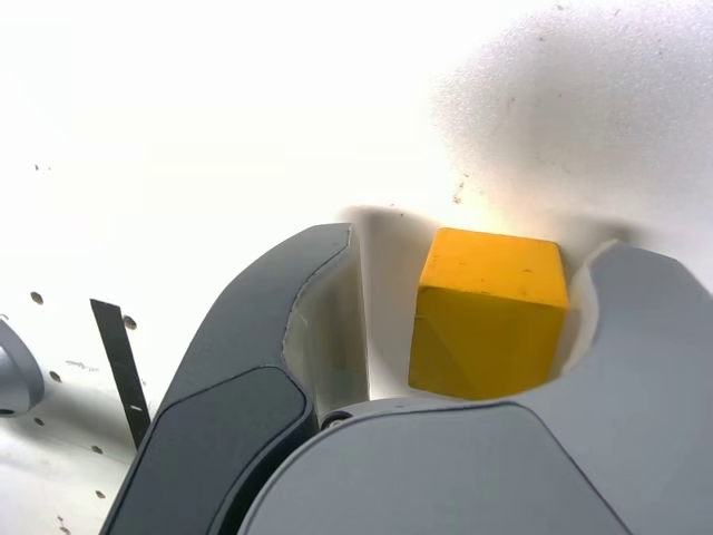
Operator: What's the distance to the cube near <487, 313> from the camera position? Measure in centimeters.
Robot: 11.6
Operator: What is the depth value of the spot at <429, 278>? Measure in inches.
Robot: 4.8
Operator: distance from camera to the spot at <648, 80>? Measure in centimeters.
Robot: 11.6
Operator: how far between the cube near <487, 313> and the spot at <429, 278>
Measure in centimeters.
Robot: 1.8
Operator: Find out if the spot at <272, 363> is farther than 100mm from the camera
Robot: no
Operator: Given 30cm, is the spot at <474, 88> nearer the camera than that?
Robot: yes
